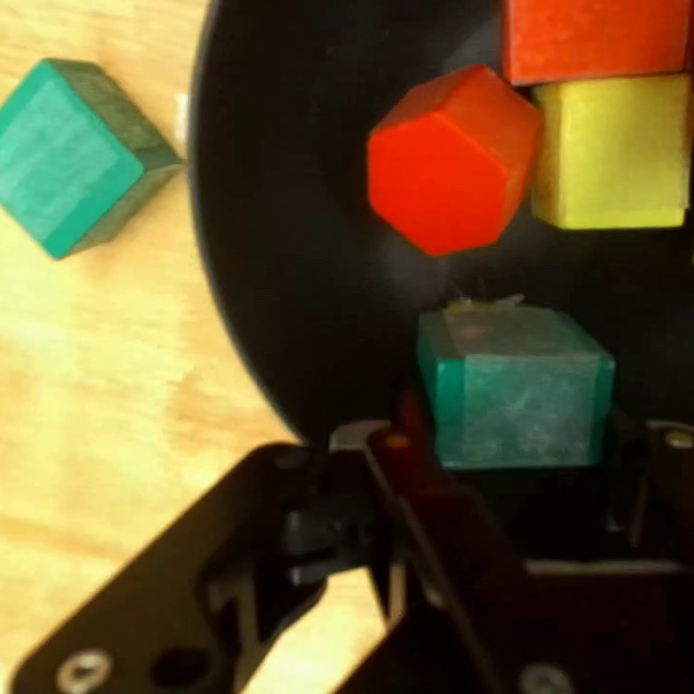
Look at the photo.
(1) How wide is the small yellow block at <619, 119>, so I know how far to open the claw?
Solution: ~33 millimetres
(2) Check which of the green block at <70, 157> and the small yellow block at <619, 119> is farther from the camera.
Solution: the green block
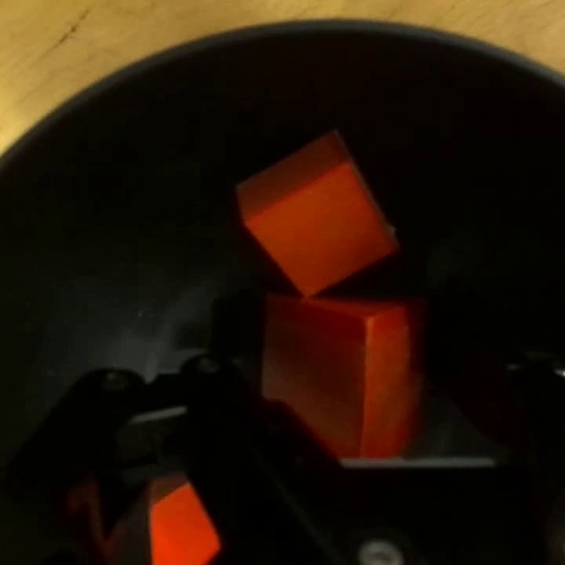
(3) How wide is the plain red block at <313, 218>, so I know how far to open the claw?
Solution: ~29 millimetres
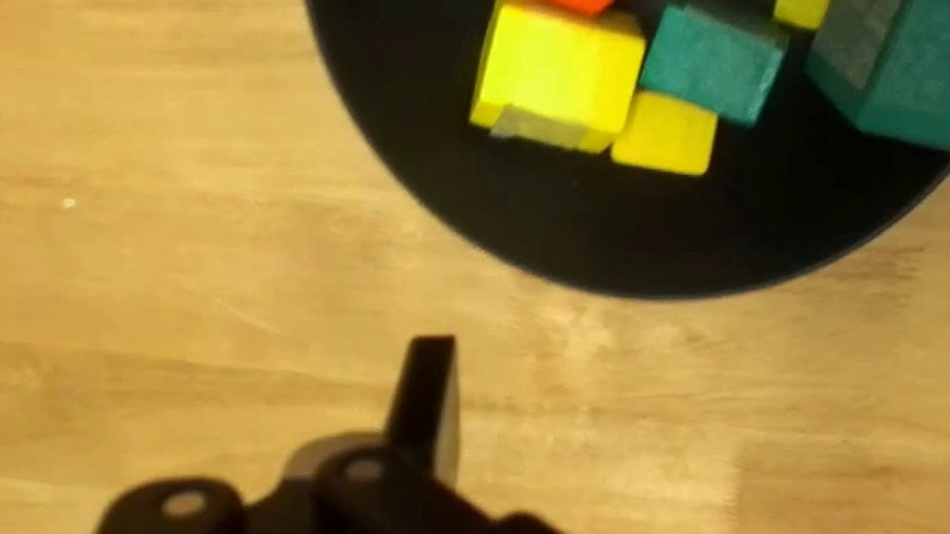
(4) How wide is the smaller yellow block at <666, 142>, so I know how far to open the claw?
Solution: ~25 millimetres
